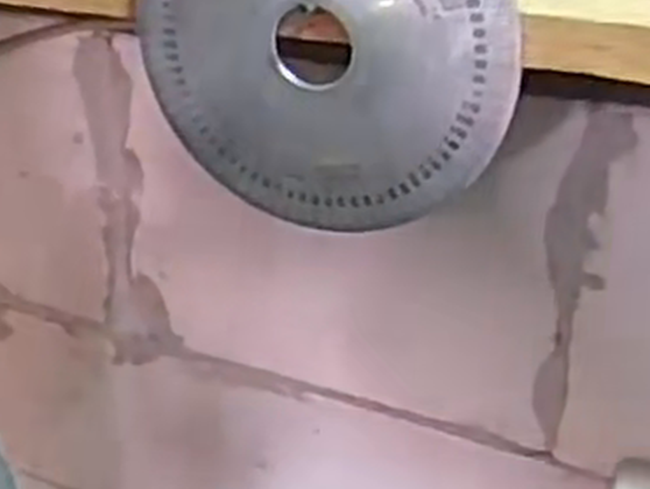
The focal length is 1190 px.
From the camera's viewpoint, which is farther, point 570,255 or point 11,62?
point 11,62

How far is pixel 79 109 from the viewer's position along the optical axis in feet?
2.225

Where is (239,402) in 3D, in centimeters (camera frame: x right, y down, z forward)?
(-5.3, 9.6, 72.6)

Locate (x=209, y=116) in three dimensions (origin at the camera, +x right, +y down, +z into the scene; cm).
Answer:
(-5.2, -5.7, 52.7)

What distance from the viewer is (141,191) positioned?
691mm

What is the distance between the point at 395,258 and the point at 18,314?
0.283 m

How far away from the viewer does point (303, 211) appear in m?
0.529

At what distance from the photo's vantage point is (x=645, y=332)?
1.957 feet

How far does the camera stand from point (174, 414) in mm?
757

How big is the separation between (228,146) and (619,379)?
23.0 cm

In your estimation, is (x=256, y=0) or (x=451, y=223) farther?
(x=451, y=223)

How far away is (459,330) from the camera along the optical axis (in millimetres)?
640

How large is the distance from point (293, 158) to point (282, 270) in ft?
0.534

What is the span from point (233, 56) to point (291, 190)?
0.064m

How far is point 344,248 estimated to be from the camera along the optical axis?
0.650 metres

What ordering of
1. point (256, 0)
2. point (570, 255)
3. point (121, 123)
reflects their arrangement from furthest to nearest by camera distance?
point (121, 123) → point (570, 255) → point (256, 0)

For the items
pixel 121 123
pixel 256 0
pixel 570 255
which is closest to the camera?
pixel 256 0

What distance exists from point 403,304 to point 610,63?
231 mm

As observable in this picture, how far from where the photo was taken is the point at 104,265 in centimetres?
72.5

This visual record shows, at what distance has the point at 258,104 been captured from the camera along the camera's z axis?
51.5 cm

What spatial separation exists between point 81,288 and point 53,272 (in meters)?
0.022

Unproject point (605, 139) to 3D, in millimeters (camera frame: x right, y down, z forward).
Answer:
(124, -47, 556)
